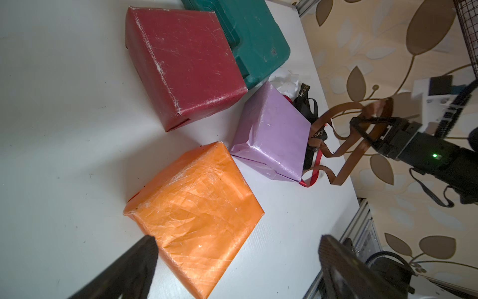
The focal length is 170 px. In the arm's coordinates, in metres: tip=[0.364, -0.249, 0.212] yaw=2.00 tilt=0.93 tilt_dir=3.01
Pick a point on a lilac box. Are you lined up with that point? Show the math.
Lilac box: at (269, 142)
Where the gripper would land if it went straight down: (178, 222)
Gap right in the picture ≈ 0.140 m
Gap up in the picture ≈ 0.112 m
Picture right, in the arm's axes = (cos(yaw), sin(yaw)) = (cos(2.00), sin(2.00)) = (-0.416, 0.909)
Picture up, in the arm's axes = (-sin(yaw), cos(yaw)) = (-0.909, -0.416)
Move = gap right × picture right + gap up × picture up = 0.140 × (-0.416, 0.909) + 0.112 × (-0.909, -0.416) = (-0.160, 0.081) m
New position = tip + move = (0.364, -0.249) + (-0.160, 0.081) = (0.204, -0.168) m
Distance to move = √((-0.160)² + 0.081²) = 0.179 m
Lined up (within 0.02 m)? 0.179 ≥ 0.02, so no
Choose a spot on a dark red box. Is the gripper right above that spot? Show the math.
Dark red box: at (176, 42)
Where the gripper would land if it went straight down: (178, 222)
Gap right in the picture ≈ -0.026 m
Gap up in the picture ≈ 0.210 m
Picture right, in the arm's axes = (cos(yaw), sin(yaw)) = (cos(2.00), sin(2.00)) = (-0.416, 0.909)
Picture up, in the arm's axes = (-sin(yaw), cos(yaw)) = (-0.909, -0.416)
Move = gap right × picture right + gap up × picture up = -0.026 × (-0.416, 0.909) + 0.210 × (-0.909, -0.416) = (-0.180, -0.111) m
New position = tip + move = (0.364, -0.249) + (-0.180, -0.111) = (0.184, -0.360) m
Distance to move = √((-0.180)² + (-0.111)²) = 0.211 m
Lined up (within 0.02 m)? 0.211 ≥ 0.02, so no
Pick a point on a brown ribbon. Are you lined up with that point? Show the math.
Brown ribbon: at (381, 108)
Where the gripper would land if it went straight down: (178, 222)
Gap right in the picture ≈ 0.347 m
Gap up in the picture ≈ 0.188 m
Picture right, in the arm's axes = (cos(yaw), sin(yaw)) = (cos(2.00), sin(2.00)) = (-0.416, 0.909)
Picture up, in the arm's axes = (-sin(yaw), cos(yaw)) = (-0.909, -0.416)
Move = gap right × picture right + gap up × picture up = 0.347 × (-0.416, 0.909) + 0.188 × (-0.909, -0.416) = (-0.315, 0.237) m
New position = tip + move = (0.364, -0.249) + (-0.315, 0.237) = (0.049, -0.012) m
Distance to move = √((-0.315)² + 0.237²) = 0.394 m
Lined up (within 0.02 m)? 0.394 ≥ 0.02, so no
